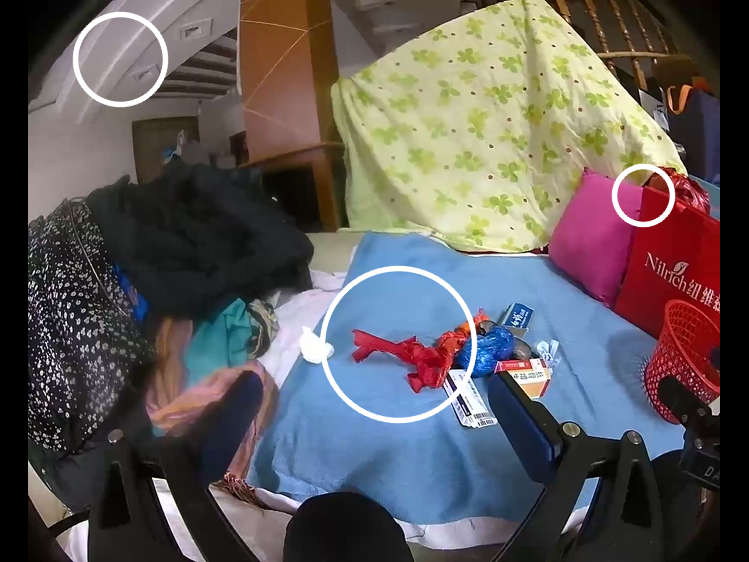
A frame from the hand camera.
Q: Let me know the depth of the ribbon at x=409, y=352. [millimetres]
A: 422 millimeters
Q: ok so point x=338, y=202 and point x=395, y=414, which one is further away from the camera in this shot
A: Point x=338, y=202
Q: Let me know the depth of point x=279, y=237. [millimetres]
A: 602 millimeters
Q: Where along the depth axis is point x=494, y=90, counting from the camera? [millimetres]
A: 803 millimeters
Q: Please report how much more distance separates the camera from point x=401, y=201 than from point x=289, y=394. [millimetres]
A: 637 millimeters
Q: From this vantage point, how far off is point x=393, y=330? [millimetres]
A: 546 millimeters
